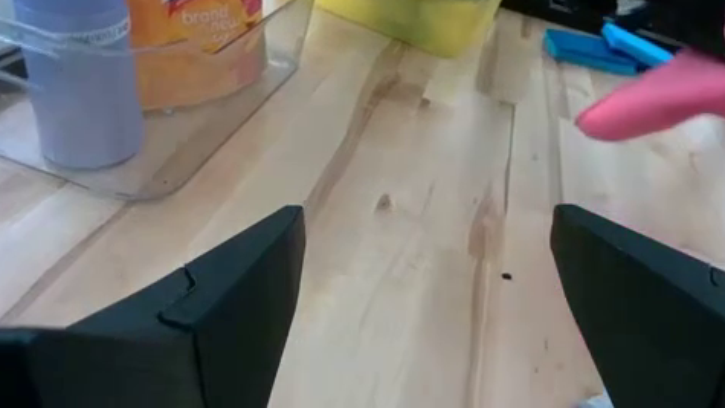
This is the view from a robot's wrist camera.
Please estimate the fingertips' distance from the yellow tray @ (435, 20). No need to be exact. Spell it out. -> Seventeen inches
